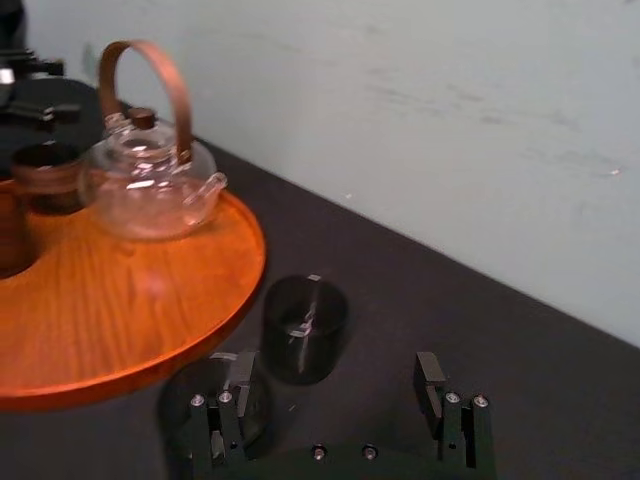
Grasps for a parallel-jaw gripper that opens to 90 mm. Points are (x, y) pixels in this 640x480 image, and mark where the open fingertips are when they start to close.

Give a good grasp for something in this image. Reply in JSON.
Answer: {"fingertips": [[249, 319], [356, 338]]}

